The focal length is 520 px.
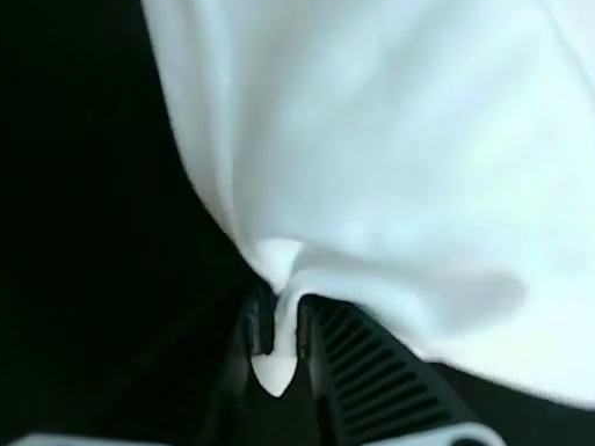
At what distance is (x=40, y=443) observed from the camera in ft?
0.255

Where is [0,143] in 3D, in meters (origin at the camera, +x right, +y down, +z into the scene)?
(-0.070, -0.019, 0.127)

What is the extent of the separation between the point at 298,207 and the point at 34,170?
0.065 meters

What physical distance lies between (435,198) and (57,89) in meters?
0.092

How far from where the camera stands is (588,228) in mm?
130

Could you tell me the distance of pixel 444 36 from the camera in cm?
11.3

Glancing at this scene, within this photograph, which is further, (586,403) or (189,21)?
(586,403)

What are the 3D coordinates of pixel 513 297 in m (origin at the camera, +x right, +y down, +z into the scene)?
(0.057, 0.020, 0.137)

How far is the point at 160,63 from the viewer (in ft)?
0.389

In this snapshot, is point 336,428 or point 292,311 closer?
point 336,428

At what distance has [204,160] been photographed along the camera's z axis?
0.421 feet

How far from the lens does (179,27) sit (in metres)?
0.115

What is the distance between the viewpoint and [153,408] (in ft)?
0.290

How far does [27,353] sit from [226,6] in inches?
4.46

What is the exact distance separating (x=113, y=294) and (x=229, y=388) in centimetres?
6.0

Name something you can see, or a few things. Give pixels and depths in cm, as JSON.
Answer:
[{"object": "white shirt", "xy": [400, 145], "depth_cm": 12.2}]

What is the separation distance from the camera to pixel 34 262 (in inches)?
5.57
